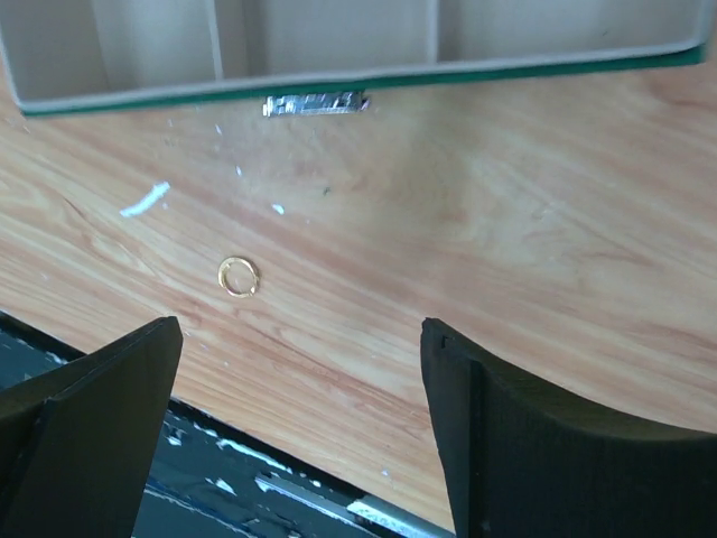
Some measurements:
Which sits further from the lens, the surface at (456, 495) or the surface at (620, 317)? the surface at (620, 317)
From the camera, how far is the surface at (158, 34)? 20.5 centimetres
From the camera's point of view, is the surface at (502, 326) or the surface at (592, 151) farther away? the surface at (502, 326)
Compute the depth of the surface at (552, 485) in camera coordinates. 6.9 centimetres
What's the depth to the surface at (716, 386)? 23.9 centimetres
